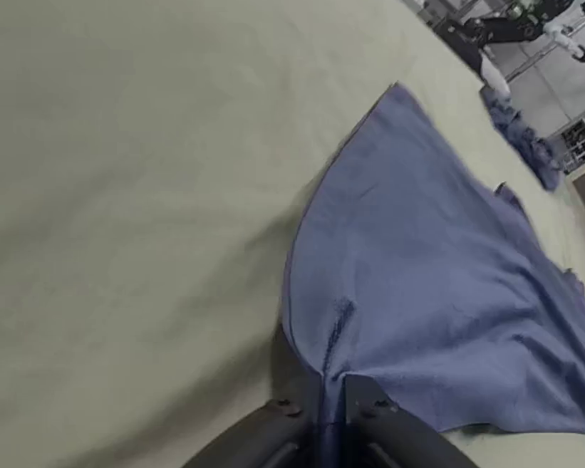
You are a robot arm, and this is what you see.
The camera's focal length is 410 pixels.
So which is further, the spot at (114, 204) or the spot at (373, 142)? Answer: the spot at (373, 142)
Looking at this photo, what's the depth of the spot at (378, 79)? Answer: 46.9 centimeters
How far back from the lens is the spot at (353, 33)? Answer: 50.4 centimeters
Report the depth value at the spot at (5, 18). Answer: 17.7 centimeters
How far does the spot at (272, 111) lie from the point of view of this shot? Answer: 29.4 centimeters
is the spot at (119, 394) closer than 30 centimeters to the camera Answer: yes
